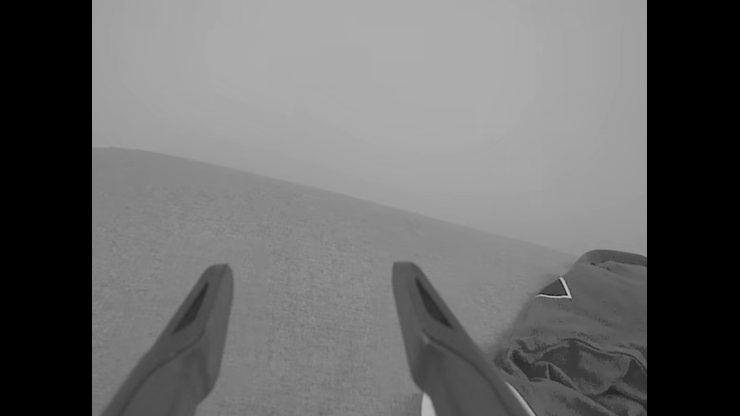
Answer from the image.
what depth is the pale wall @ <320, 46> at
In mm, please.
543
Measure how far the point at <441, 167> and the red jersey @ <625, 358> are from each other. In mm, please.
395
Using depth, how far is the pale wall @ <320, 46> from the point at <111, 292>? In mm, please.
413
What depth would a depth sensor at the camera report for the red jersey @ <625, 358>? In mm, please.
306
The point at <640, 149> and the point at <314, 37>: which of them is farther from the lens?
point at <640, 149>
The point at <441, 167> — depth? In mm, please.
654
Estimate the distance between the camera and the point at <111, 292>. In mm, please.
262
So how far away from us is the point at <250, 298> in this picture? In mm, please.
288
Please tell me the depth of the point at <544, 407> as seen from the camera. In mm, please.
273
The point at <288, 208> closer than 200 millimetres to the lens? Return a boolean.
false
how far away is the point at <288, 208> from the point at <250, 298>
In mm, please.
143
